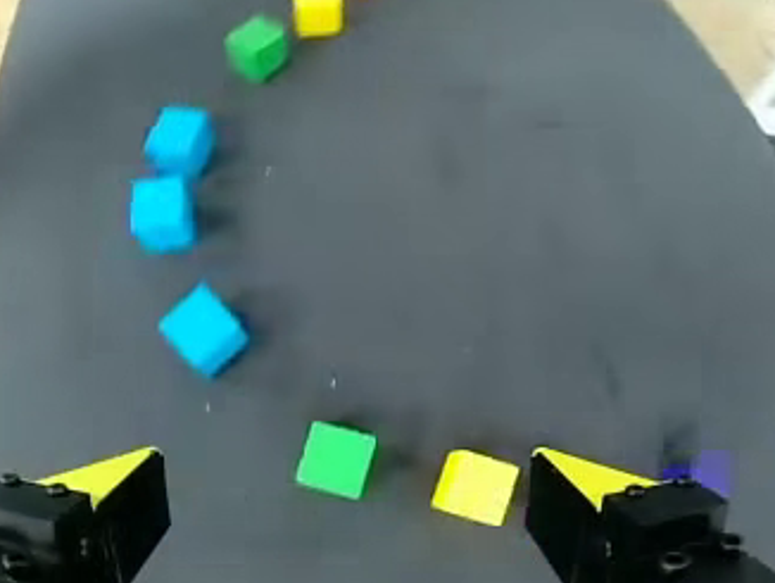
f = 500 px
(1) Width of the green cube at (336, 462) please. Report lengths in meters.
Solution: 0.031 meters
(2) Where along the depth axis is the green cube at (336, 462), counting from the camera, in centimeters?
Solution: 21.5 centimeters
